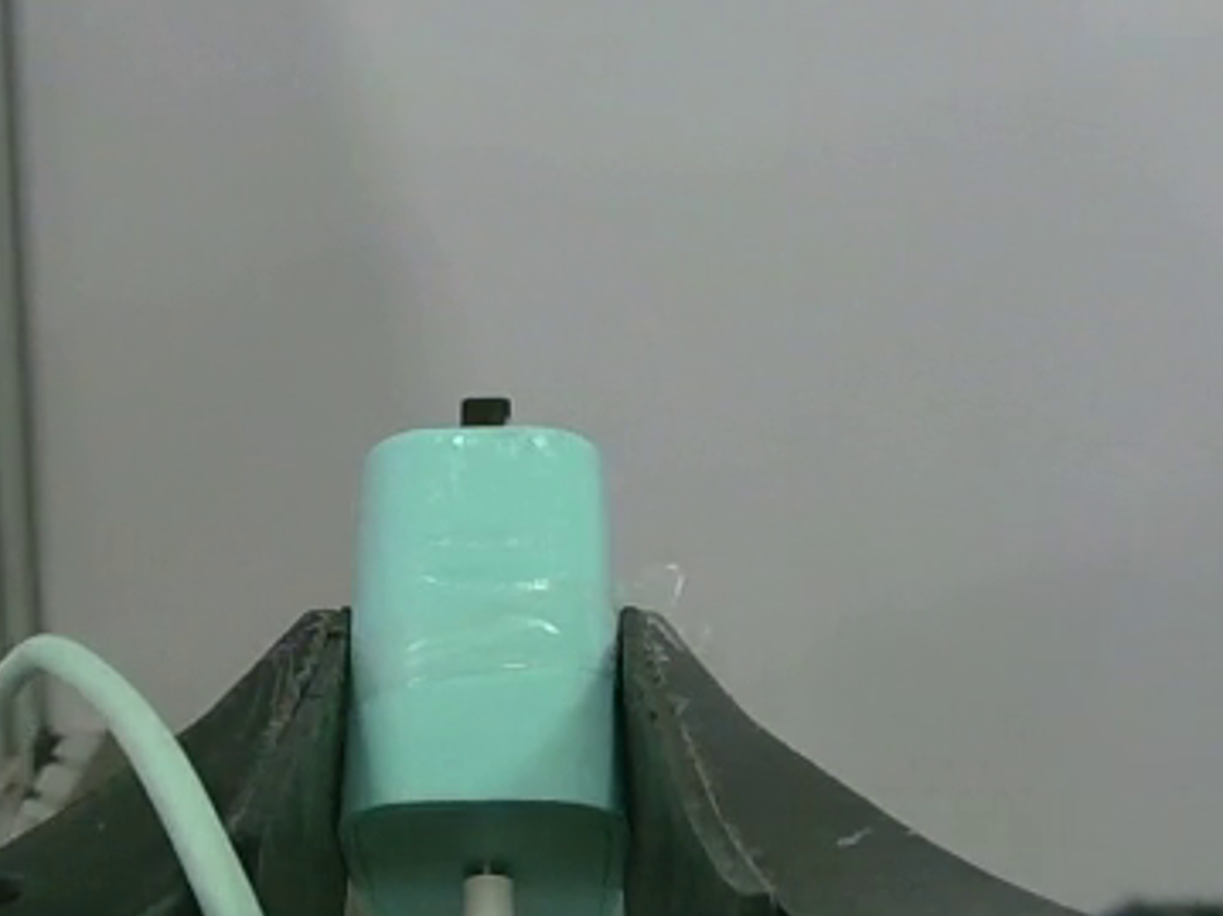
Query: Does the plug fit in 60 millimeters of space side to side? (Y/N)
Result: Y
Query: Give the depth of the plug relative to the camera. No need to be exact. Use a full sentence.
Result: The depth of the plug is 128 millimeters.
Query: length the plug please
No need to be exact. Use a full sentence.
Result: Taking its longest dimension, the plug measures about 44 millimeters.
